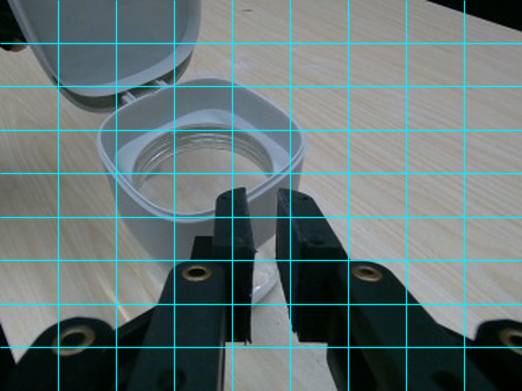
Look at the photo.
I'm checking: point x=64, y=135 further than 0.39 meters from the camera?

no

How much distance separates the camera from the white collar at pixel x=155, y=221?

0.12 meters

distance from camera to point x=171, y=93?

0.16 meters

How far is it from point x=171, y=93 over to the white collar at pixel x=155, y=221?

0.07 meters

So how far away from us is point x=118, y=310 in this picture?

0.19 meters

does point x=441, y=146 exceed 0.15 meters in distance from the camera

yes

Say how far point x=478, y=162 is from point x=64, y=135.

0.34 meters

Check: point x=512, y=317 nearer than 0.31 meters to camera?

yes

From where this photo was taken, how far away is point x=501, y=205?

0.26 meters

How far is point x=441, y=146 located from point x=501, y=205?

0.07 meters

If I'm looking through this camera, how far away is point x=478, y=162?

0.29 meters

